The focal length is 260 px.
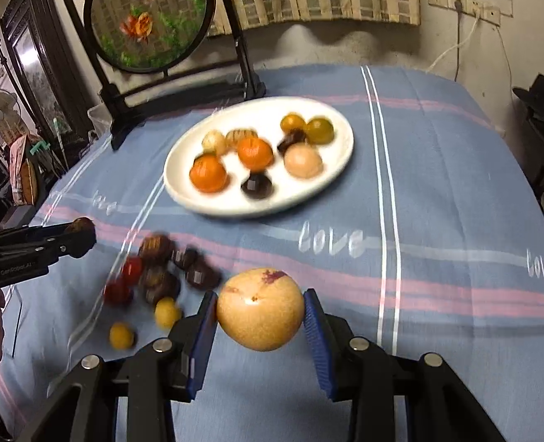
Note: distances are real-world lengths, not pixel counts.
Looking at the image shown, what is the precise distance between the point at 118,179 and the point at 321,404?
45.7 cm

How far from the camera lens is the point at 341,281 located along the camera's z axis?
20.9 centimetres

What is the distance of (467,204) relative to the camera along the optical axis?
8.59 inches

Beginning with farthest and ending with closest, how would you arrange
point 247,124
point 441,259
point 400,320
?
point 247,124, point 441,259, point 400,320

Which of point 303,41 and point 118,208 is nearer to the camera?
point 118,208

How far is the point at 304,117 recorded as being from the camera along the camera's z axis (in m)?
0.367

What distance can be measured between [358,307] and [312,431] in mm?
106

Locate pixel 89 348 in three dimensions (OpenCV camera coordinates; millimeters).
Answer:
(-203, 140, 203)

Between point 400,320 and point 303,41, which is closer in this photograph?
point 400,320

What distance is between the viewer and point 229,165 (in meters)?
0.345

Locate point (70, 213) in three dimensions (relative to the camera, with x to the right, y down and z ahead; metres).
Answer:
(-0.375, -0.018, 0.368)

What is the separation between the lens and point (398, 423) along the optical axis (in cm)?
10.3

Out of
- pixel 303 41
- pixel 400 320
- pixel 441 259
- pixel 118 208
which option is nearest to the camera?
pixel 400 320

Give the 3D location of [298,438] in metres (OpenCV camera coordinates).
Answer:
(0.021, 0.155, 0.132)

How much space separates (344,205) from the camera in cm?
25.9

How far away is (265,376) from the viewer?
0.559ft

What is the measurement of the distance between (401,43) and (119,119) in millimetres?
1028

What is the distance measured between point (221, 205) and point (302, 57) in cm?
95.1

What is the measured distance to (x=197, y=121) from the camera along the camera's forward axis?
47.3cm

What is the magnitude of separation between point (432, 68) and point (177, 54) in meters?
0.936

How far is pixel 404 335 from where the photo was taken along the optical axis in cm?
16.5

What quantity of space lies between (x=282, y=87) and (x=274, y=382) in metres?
0.508

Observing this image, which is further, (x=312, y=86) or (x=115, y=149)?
(x=115, y=149)
